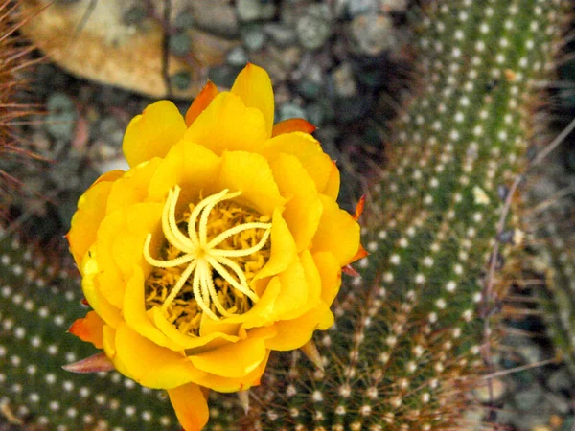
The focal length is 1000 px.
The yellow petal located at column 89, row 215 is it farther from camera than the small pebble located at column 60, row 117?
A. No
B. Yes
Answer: A.
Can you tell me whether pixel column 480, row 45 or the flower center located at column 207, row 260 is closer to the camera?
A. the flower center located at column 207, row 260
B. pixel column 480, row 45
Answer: A.
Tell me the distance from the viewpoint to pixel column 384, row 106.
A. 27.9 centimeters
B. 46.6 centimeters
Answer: B.
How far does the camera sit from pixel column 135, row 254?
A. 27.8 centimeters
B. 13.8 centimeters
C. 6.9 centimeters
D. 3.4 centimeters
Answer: A.
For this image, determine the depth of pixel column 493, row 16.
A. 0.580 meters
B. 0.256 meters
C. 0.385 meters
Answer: C.
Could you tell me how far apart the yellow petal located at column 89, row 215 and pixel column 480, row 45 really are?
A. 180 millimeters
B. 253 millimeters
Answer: A.
